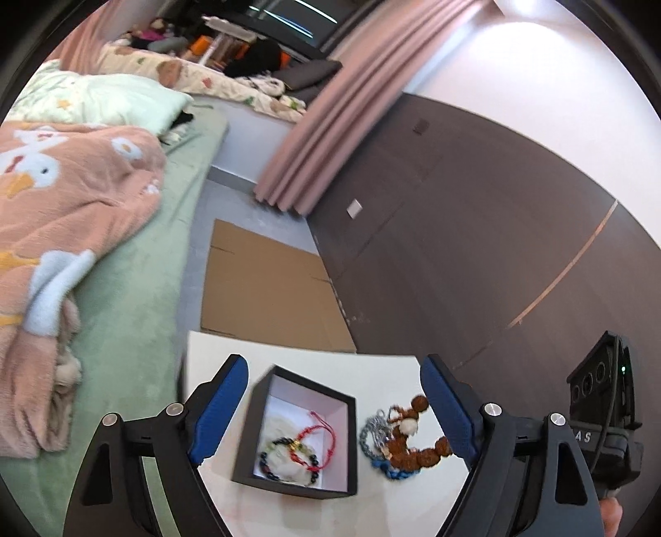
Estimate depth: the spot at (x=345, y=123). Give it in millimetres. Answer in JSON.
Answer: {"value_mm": 1246}
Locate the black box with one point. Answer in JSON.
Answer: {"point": [349, 444]}
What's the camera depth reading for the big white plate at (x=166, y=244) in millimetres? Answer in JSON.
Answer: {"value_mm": null}
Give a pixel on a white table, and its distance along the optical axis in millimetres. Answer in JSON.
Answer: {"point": [314, 368], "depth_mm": 338}
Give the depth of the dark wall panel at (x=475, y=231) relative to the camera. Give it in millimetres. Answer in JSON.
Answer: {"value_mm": 797}
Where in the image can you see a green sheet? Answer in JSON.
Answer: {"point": [136, 289]}
